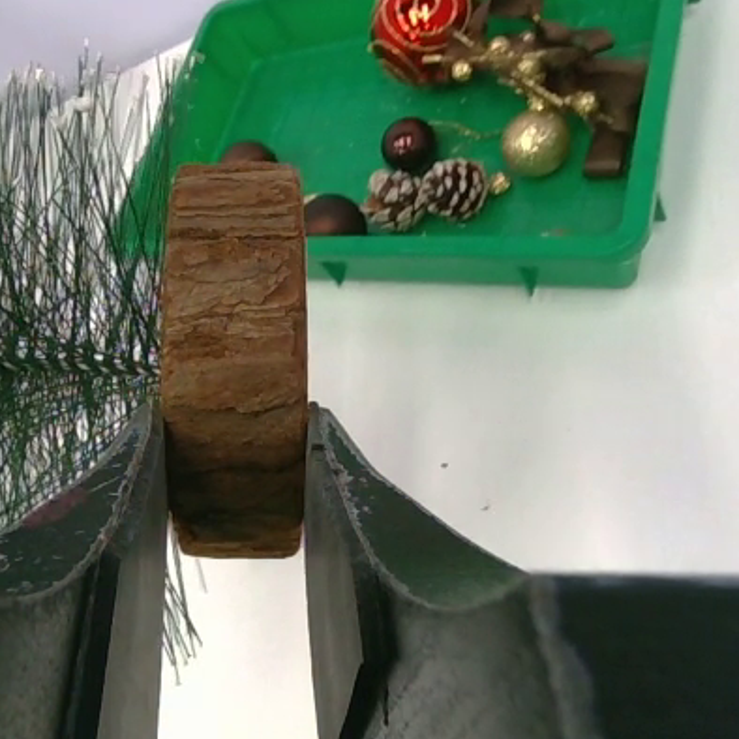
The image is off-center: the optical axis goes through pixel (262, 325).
camera frame is x forward, y left, z up. where is the gold ornament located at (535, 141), in millimeters?
(416, -155, 104)
Measured from the camera, what are the coordinates of the large red glitter ball along x forward, y left, z up? Please use millimeters.
(463, -104, 203)
